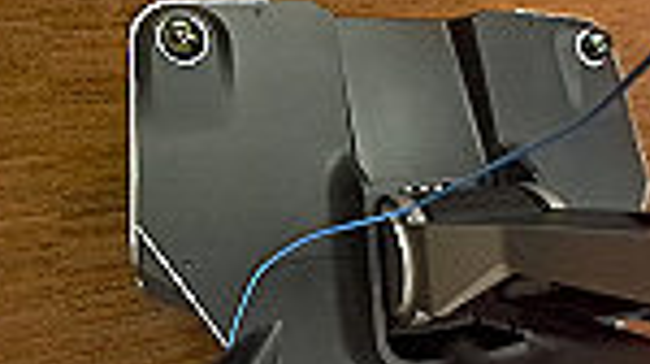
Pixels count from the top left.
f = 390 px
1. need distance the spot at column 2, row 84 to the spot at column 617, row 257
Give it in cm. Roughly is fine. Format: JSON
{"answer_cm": 78}
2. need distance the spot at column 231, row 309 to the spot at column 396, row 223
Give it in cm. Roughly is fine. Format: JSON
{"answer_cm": 18}
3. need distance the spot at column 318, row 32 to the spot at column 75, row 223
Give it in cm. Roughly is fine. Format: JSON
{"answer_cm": 50}
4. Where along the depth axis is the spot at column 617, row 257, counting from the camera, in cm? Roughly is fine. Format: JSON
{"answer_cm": 21}
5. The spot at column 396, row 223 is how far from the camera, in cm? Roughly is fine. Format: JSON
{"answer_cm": 36}
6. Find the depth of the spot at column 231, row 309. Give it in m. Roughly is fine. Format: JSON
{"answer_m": 0.39}
